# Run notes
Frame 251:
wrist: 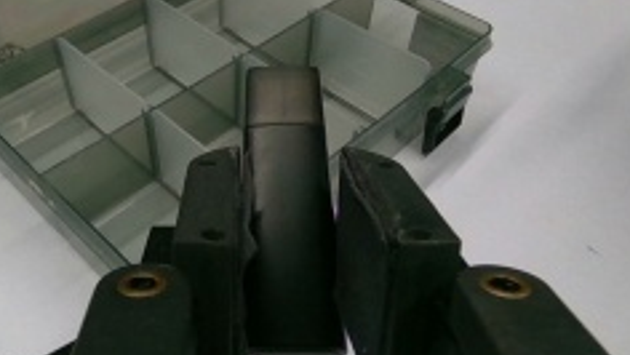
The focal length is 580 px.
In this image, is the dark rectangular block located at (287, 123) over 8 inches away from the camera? No
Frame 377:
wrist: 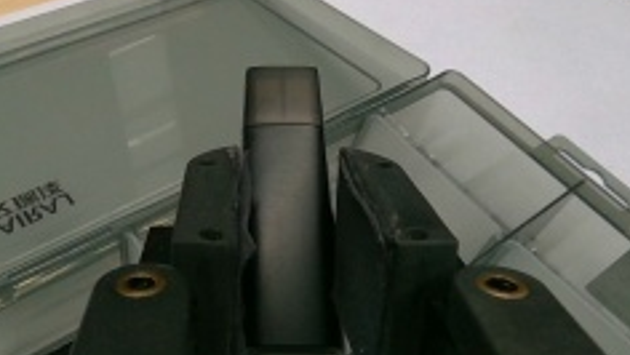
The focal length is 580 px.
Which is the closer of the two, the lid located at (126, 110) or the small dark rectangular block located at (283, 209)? The small dark rectangular block.
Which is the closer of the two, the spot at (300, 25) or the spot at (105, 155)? Should be the spot at (105, 155).
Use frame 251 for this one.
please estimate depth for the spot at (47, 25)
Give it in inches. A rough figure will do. 12 inches from the camera.
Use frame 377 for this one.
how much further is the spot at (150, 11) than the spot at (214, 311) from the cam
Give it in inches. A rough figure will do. It's 8 inches deeper.
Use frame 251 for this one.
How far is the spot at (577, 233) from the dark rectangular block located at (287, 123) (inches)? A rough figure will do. I get 7 inches.
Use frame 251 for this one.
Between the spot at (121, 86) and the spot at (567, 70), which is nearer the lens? That would be the spot at (121, 86).
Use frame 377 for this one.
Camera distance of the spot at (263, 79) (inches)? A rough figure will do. Close to 4 inches.
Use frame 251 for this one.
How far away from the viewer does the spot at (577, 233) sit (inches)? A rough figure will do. Roughly 10 inches.
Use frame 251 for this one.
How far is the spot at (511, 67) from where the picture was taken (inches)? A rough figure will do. The depth is 13 inches.
